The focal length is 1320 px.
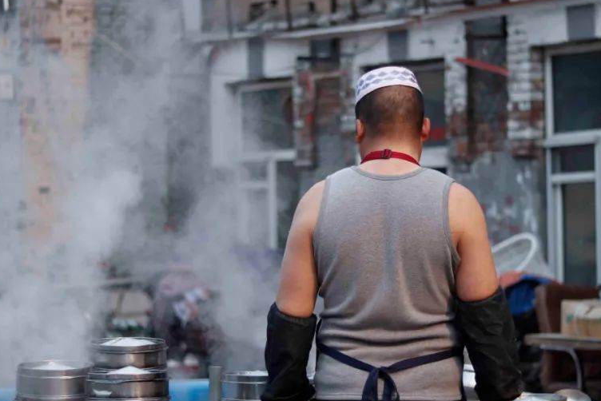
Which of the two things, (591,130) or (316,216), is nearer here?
(316,216)

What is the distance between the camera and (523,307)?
419 inches

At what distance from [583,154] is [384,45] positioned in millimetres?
2910

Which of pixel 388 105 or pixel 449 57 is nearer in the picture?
pixel 388 105

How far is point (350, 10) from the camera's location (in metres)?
14.5

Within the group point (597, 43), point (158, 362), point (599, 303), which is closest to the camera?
point (158, 362)

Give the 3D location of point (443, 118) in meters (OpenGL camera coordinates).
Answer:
(1.45, 0.83, -13.43)

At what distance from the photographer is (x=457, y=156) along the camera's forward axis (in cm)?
1291

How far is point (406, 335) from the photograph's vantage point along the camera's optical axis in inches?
154

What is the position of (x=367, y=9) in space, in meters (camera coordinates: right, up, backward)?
(0.72, 2.07, -14.30)

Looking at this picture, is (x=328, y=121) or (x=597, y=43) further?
(x=328, y=121)

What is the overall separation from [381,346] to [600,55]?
8315mm

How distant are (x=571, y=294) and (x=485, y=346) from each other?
667cm

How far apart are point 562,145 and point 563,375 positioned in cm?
274

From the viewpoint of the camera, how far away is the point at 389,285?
12.8 ft

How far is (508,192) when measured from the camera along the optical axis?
12.4m

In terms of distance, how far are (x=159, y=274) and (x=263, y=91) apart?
3017 mm

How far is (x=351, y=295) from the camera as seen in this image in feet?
12.9

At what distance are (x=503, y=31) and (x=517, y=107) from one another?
2.56 feet

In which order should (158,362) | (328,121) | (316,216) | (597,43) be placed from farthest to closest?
1. (328,121)
2. (597,43)
3. (158,362)
4. (316,216)

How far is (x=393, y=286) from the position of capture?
3.89 m

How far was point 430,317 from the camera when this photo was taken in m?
3.91

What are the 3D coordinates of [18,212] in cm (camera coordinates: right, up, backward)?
(-334, -14, -1572)
